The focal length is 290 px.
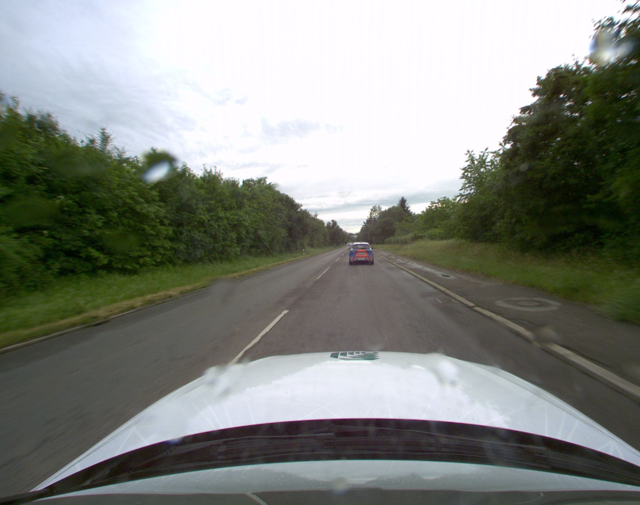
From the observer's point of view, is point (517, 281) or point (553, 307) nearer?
point (553, 307)

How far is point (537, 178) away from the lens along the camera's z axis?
11.0 m

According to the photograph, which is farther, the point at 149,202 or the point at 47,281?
the point at 149,202

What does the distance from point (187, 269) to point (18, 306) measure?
9366mm

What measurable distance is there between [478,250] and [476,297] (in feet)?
42.4

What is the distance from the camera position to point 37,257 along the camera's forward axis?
1027 centimetres

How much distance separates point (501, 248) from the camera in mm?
16004

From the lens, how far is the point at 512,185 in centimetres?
1251

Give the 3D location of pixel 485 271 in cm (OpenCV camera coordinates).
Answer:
(639, 74, 1068)

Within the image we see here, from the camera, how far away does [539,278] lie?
743cm

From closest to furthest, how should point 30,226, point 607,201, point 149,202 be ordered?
point 607,201 → point 30,226 → point 149,202

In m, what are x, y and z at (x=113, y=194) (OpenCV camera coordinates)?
(-8.92, -2.55, 13.82)

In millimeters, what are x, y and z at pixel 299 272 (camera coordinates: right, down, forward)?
(-1063, 1086, 16906)

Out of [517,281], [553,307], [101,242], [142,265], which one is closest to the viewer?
[553,307]

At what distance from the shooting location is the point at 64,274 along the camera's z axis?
45.3 ft

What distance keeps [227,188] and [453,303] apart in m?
24.3

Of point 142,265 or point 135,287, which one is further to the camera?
point 142,265

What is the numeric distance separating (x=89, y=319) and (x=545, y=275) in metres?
11.2

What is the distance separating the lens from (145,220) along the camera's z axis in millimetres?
16410

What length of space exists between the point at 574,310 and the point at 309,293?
6.58 meters

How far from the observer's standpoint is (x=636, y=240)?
300 inches

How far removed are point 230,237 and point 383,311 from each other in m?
19.2

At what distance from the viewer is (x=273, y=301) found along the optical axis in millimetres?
8324
